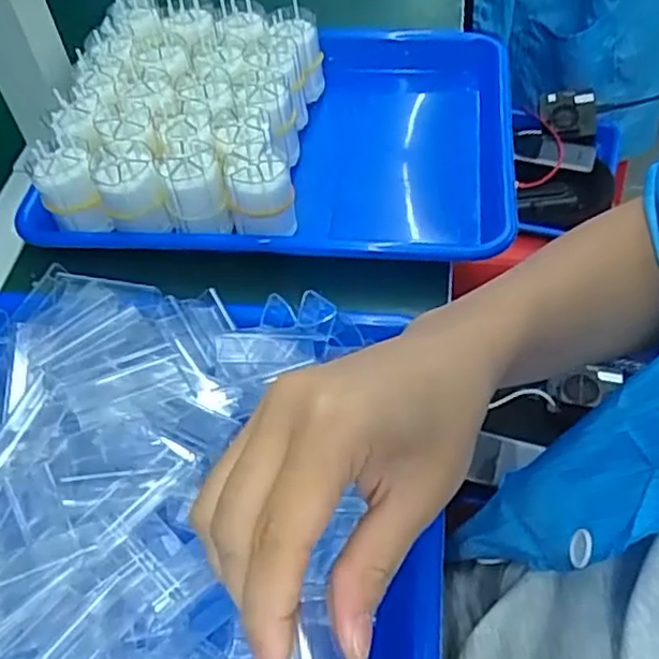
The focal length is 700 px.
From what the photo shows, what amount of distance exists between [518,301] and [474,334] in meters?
0.040

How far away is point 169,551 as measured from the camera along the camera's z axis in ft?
1.068

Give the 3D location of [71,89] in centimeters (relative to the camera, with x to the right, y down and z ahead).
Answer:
(-17.8, -16.5, 49.4)

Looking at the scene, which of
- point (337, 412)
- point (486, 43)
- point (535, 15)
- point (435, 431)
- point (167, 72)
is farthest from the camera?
point (535, 15)

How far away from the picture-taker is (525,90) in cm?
111.1

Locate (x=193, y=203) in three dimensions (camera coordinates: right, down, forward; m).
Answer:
(-0.085, -0.079, 0.447)

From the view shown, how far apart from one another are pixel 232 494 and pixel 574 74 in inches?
43.25

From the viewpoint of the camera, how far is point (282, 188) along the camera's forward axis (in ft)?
1.436

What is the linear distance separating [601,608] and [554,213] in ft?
2.022

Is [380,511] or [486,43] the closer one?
[380,511]

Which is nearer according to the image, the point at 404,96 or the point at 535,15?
the point at 404,96

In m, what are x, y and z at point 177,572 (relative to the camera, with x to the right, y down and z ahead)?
(-0.070, 0.112, 0.324)

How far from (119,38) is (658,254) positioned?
41.4cm

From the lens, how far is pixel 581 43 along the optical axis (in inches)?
42.08

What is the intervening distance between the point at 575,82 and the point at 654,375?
94.8 centimetres

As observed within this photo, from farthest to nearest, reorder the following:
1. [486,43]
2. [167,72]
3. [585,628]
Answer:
1. [486,43]
2. [167,72]
3. [585,628]

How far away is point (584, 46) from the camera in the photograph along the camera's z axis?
42.13 inches

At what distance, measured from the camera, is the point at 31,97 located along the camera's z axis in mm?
524

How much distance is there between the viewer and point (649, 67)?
1139 mm

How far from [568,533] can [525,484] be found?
0.038 metres

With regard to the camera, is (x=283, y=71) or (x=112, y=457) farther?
(x=283, y=71)

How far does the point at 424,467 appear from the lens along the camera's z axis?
23.1cm

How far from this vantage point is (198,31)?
0.534 meters
